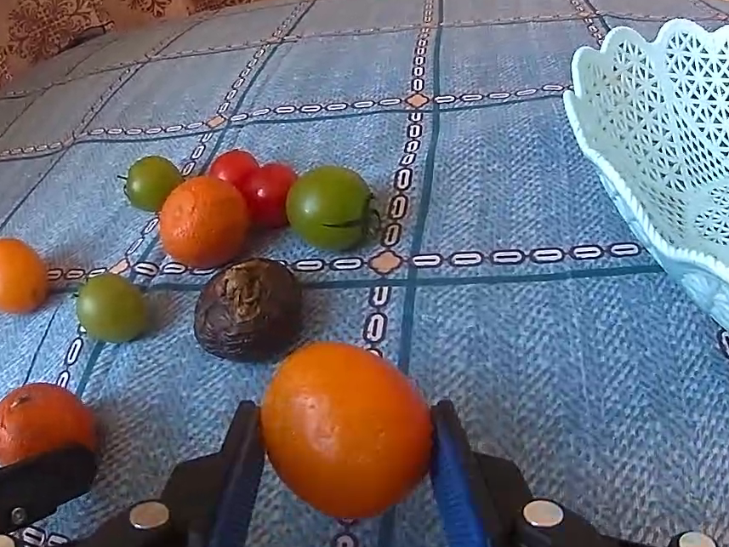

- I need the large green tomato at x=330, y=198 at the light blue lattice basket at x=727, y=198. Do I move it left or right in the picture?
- Right.
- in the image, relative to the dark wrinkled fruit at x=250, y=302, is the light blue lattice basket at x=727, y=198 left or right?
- Right.
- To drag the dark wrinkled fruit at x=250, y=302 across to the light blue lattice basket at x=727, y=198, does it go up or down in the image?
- Up.
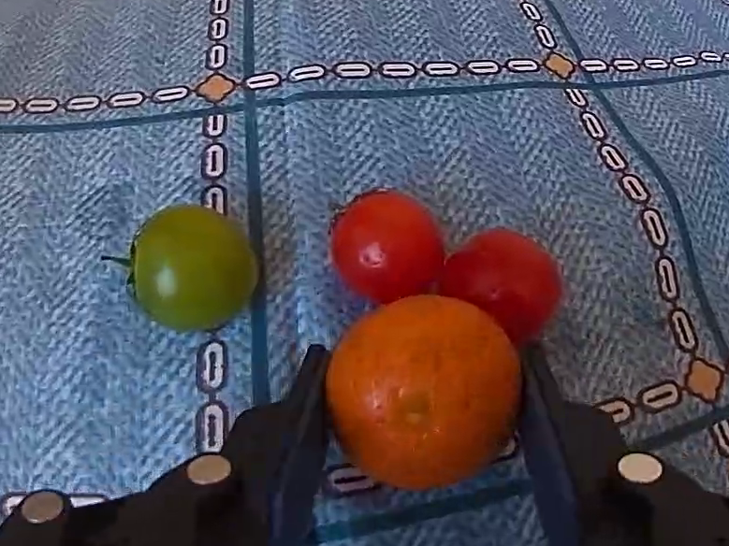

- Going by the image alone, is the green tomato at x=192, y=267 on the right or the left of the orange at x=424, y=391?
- Left.
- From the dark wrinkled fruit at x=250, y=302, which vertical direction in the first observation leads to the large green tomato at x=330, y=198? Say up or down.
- Up.
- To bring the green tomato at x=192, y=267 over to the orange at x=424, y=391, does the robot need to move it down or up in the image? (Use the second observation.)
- Down.
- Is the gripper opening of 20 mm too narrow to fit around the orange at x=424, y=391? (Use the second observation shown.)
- Yes.
